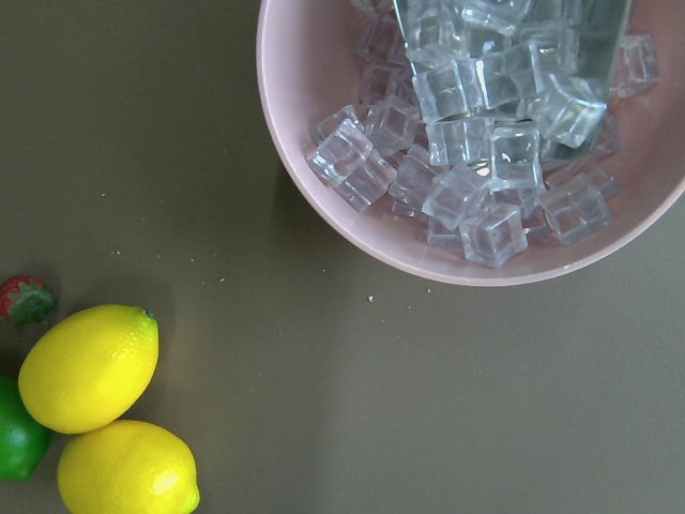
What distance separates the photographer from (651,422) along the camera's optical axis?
31.0 centimetres

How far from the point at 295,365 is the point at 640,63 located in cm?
25.8

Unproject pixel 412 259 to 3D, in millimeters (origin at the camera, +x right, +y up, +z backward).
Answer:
(32, -2, -232)

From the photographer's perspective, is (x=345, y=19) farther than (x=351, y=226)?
Yes

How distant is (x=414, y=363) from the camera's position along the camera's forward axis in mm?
322

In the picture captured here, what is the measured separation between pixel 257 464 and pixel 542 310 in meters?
0.215

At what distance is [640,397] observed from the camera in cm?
31.0

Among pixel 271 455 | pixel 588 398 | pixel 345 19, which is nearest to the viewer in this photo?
pixel 345 19

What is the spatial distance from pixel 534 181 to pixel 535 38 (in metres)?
0.062

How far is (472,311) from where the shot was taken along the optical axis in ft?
1.035

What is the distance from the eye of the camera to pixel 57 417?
0.285 meters

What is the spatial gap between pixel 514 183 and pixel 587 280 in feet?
0.394

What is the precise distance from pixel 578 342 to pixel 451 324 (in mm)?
79

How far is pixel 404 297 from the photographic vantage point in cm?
31.9

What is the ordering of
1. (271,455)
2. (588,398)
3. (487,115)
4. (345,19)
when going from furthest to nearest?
(271,455), (588,398), (345,19), (487,115)

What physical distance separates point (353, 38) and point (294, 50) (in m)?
0.055

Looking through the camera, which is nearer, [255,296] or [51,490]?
[255,296]

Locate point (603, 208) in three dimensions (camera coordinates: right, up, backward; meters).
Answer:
(0.118, 0.021, -0.226)

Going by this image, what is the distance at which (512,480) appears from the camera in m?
0.322

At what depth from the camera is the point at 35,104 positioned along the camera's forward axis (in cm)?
33.1

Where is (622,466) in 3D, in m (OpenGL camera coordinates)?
(0.178, -0.134, -0.314)

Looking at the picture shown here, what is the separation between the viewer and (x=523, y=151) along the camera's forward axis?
22.1cm

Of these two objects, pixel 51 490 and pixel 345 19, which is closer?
pixel 345 19
